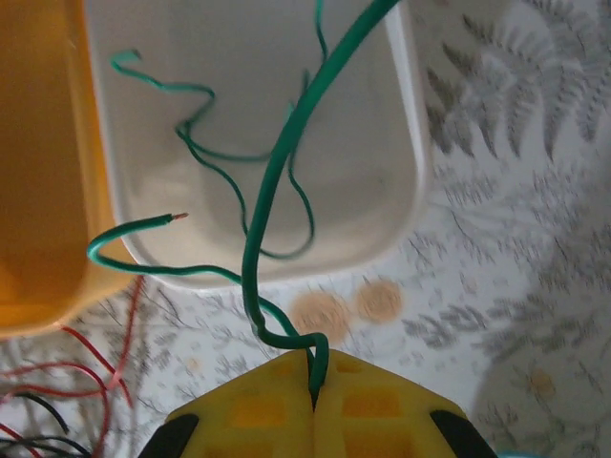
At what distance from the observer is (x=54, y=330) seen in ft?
0.91

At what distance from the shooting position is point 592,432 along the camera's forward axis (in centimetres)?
21.3

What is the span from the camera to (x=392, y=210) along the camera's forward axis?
0.23m

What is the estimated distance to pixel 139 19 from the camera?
0.769ft

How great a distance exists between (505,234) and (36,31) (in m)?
0.36

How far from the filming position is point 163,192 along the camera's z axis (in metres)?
0.23

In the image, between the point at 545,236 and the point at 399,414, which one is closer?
the point at 399,414

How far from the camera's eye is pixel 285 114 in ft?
0.79

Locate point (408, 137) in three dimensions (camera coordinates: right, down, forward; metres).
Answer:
(0.061, -0.056, 0.228)

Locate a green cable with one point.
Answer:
(263, 200)

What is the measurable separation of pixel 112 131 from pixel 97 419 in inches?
8.41

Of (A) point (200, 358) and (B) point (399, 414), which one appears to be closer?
(B) point (399, 414)

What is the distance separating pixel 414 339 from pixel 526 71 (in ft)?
0.57

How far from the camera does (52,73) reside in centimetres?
27.2

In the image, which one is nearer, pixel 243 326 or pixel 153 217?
pixel 153 217

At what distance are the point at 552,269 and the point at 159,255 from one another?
22.4cm

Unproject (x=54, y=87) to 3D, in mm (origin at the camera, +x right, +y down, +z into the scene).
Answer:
(-187, -104, 272)

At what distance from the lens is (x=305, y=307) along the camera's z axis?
244 mm
